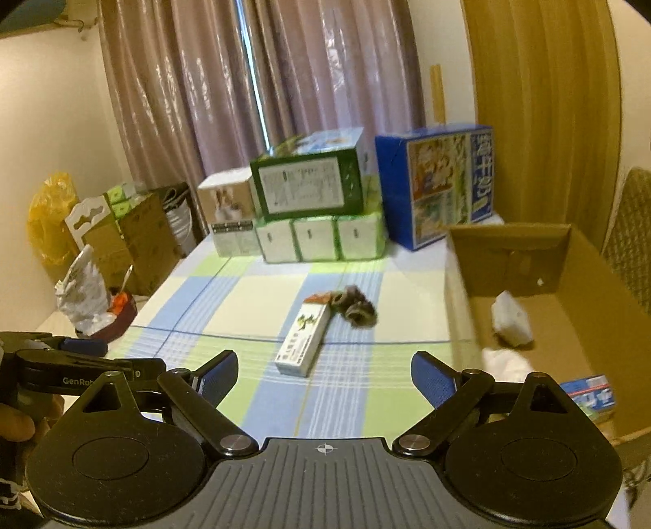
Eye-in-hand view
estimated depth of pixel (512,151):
0.61 metres
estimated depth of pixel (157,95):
1.35 metres
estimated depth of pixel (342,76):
1.21 metres
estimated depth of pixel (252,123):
1.40 metres
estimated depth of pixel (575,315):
0.34 metres
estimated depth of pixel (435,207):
0.57 metres
